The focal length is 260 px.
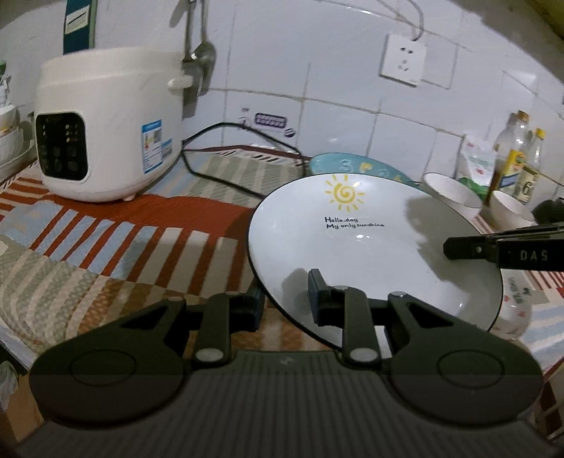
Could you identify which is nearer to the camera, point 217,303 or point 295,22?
point 217,303

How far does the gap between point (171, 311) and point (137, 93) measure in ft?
0.940

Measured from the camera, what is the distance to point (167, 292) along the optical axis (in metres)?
0.219

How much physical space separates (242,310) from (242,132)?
0.468 m

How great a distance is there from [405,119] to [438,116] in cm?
8.4

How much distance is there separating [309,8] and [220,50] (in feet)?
0.612

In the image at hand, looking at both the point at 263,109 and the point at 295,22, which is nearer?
the point at 295,22

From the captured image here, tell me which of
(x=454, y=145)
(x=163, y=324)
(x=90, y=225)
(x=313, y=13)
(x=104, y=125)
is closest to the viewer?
(x=163, y=324)

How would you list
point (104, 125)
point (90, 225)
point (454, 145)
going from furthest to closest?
1. point (454, 145)
2. point (90, 225)
3. point (104, 125)

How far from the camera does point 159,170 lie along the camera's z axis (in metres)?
0.347

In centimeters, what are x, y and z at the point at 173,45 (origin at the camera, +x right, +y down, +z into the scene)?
(-21.8, -33.9, 40.1)

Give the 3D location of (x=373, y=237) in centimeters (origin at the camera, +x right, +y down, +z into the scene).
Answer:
(7.8, 1.7, 22.2)

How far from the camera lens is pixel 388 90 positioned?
450mm

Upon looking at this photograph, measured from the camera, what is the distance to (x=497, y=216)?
1.331ft

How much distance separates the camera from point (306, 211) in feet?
0.746

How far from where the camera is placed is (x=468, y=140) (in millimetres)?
486

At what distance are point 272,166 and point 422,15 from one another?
0.446 meters

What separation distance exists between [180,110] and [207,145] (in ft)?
0.444

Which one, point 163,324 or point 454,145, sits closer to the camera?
point 163,324

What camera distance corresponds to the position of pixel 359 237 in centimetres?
22.1

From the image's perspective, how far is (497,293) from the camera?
13.5 centimetres

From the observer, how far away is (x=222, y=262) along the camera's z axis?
0.265 meters

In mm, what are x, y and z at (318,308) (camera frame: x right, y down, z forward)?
(14, 37, 103)
